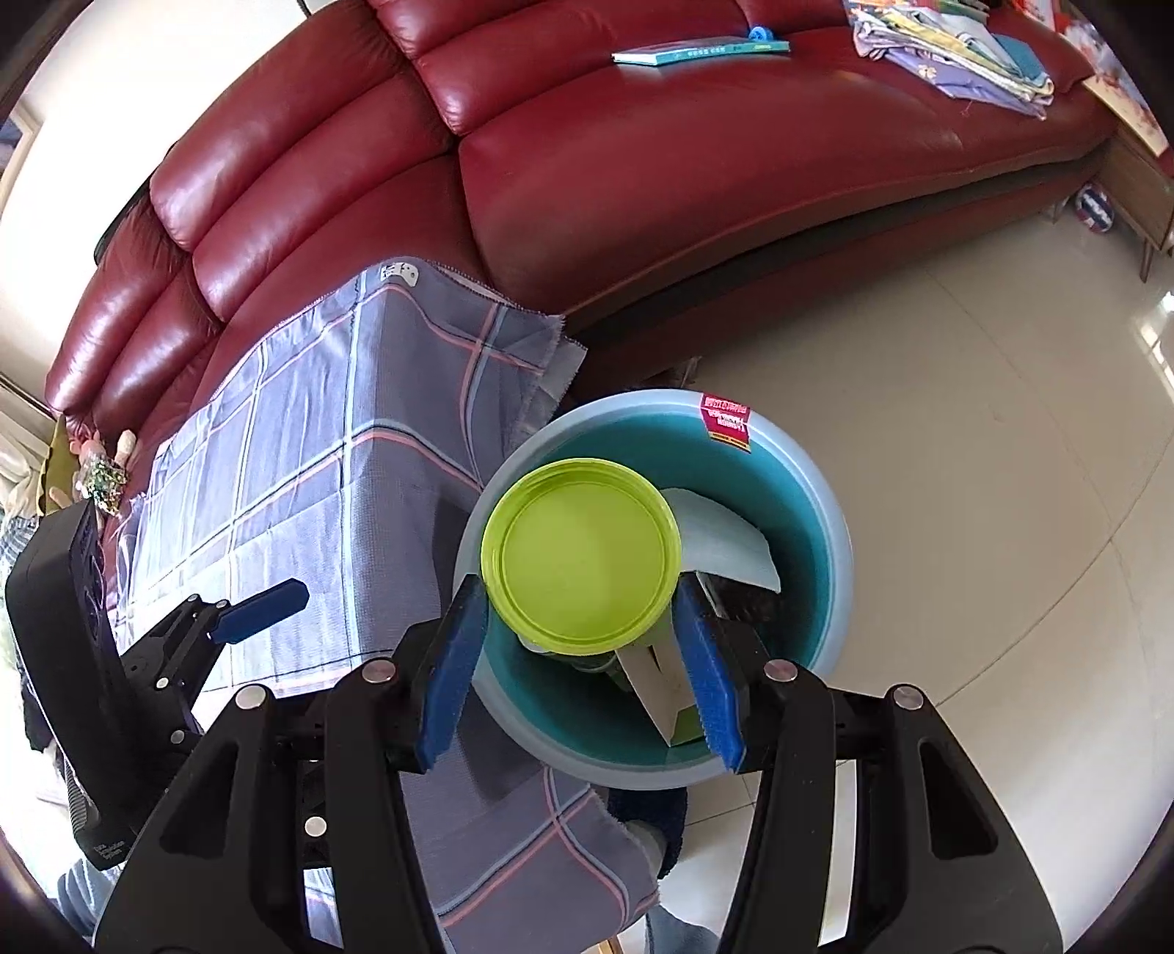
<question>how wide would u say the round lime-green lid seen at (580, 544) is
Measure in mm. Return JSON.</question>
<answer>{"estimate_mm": 56}</answer>
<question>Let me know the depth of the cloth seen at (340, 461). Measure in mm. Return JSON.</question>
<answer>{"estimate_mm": 284}</answer>
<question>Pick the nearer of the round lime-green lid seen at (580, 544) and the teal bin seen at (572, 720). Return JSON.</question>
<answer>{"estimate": "round lime-green lid"}</answer>
